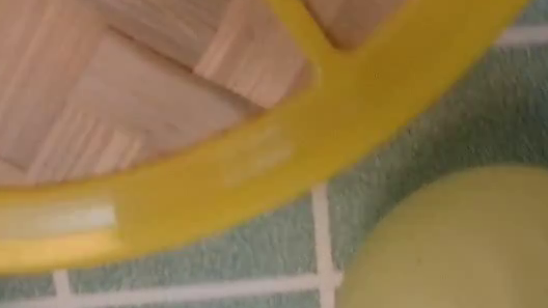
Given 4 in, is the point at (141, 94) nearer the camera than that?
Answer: No.
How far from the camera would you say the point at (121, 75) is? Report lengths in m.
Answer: 0.129 m.
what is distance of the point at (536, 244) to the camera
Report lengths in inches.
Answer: 5.1 in.
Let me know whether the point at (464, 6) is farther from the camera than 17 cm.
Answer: No.
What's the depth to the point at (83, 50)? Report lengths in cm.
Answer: 12.8 cm.
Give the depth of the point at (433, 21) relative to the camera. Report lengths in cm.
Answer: 12.9 cm.
